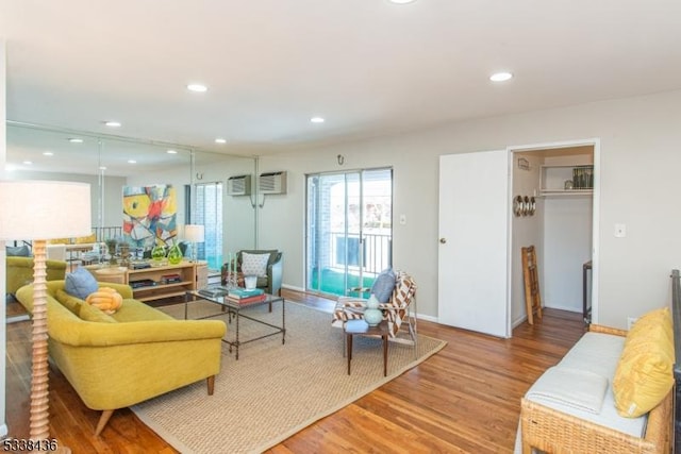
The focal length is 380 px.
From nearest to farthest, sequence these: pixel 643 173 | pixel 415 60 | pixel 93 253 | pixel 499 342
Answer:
1. pixel 415 60
2. pixel 643 173
3. pixel 499 342
4. pixel 93 253

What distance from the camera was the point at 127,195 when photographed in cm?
544

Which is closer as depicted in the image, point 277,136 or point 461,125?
point 461,125

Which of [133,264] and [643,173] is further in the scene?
[133,264]

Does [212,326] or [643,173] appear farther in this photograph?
[643,173]

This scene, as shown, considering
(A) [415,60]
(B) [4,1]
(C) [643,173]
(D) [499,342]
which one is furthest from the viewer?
(D) [499,342]

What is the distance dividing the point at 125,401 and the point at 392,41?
9.02 ft

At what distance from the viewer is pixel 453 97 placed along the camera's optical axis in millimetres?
3428

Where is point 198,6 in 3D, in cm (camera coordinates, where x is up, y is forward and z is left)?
(111, 192, 72)

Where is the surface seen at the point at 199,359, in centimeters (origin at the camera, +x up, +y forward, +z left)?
(-95, 270, 100)

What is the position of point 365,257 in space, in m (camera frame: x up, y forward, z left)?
(-0.47, 5.75, -0.38)

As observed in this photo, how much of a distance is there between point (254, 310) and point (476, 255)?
2.90 m

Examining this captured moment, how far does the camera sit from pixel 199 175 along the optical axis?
6.48 metres

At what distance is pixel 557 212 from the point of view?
5293mm

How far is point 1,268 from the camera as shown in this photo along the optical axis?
88.4 inches

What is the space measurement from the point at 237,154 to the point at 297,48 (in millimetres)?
4711

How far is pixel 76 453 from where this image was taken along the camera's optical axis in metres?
2.15

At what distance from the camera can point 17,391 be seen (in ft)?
9.44

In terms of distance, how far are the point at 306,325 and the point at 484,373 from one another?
2.07m

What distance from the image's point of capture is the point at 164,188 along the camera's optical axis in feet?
19.5

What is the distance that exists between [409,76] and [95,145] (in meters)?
4.45

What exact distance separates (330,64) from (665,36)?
79.9 inches

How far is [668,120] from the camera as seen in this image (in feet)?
10.7
